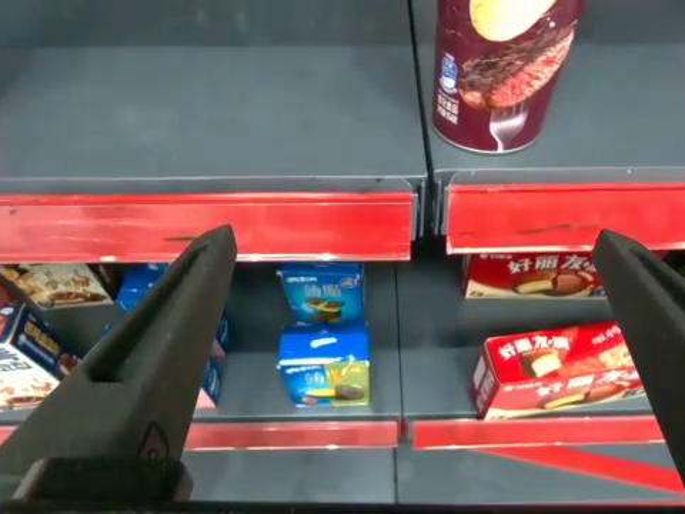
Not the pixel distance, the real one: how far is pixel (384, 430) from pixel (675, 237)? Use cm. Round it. 41cm
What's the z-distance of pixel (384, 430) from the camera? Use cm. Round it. 57cm
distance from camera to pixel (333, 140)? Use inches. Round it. 11in
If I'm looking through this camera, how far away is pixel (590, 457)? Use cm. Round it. 80cm
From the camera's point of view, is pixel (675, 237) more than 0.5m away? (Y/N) N
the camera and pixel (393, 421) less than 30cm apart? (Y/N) N
